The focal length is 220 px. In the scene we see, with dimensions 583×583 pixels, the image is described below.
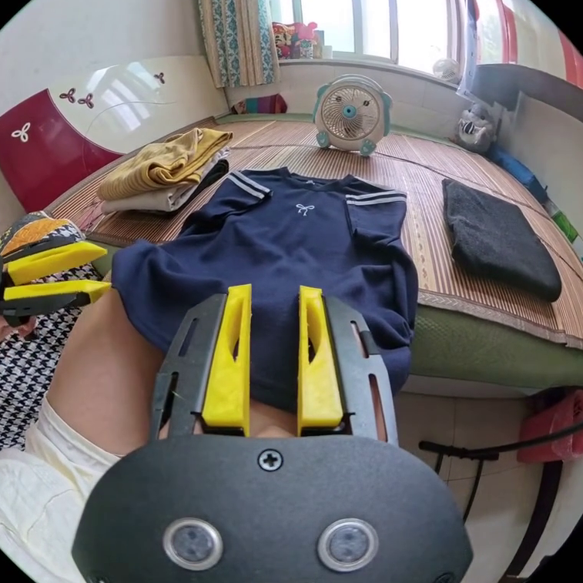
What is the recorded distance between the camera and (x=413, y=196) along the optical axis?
54.8cm

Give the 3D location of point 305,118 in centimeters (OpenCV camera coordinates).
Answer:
(12.4, -133.0, 135.0)

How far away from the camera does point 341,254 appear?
1.340ft

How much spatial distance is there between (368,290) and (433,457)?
2.497 ft

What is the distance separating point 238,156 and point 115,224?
0.562 metres

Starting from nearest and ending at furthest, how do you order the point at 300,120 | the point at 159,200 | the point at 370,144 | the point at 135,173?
the point at 135,173 < the point at 159,200 < the point at 370,144 < the point at 300,120

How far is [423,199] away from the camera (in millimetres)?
540

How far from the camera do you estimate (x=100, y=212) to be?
1.925 ft

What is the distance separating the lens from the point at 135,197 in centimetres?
45.8

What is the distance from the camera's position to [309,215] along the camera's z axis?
1.613ft

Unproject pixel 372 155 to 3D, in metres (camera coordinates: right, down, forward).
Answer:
(0.350, -0.579, 0.782)

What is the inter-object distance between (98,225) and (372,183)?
0.895m

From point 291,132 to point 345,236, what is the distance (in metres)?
0.996

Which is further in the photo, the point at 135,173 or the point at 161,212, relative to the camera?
the point at 161,212

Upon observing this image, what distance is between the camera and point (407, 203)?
528 mm

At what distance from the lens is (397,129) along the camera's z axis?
4.026ft

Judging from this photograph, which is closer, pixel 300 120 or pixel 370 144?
pixel 370 144

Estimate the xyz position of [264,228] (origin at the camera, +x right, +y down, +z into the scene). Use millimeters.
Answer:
(-59, -140, 462)

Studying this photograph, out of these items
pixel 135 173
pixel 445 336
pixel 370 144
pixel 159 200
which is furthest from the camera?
pixel 370 144

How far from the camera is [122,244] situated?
48.0 centimetres

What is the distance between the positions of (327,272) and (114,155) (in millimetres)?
1227

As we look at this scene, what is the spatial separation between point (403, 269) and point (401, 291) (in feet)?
0.155
